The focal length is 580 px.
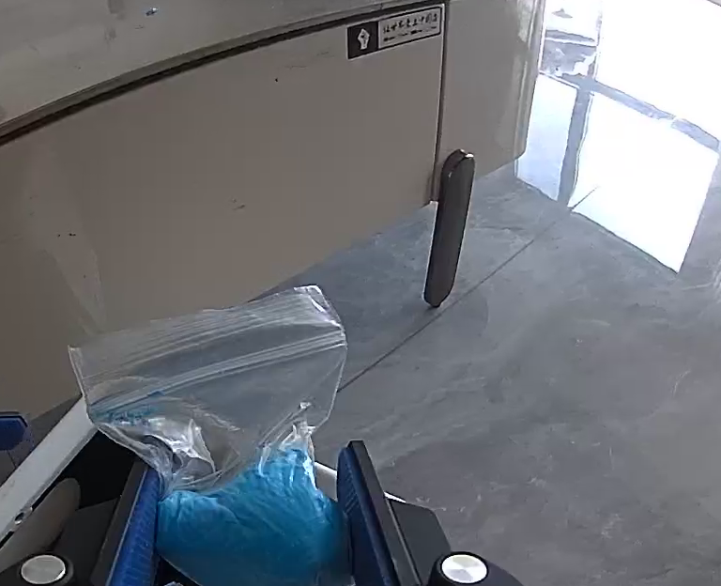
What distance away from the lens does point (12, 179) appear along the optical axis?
0.29 m

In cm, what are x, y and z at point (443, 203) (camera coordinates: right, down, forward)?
(9.4, -9.9, 63.4)

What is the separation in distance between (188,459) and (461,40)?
0.50 metres

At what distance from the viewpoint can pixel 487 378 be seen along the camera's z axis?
0.66 meters

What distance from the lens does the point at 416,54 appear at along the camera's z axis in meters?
0.48

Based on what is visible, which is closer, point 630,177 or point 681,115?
point 630,177

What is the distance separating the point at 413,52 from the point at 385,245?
39.3cm

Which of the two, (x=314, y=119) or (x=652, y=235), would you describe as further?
(x=652, y=235)

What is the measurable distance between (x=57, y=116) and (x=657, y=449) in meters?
0.67

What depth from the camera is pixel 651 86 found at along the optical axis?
1489 millimetres

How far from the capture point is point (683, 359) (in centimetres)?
70.0

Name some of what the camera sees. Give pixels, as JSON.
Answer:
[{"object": "clear zip bag", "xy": [228, 392]}]

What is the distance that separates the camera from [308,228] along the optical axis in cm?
50.7

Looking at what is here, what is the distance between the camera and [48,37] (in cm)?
39.3

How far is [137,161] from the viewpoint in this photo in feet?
1.15

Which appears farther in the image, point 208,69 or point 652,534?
point 652,534

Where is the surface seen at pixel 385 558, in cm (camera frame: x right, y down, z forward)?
(0.5, 4.0, 8.1)

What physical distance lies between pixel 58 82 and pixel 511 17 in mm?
444
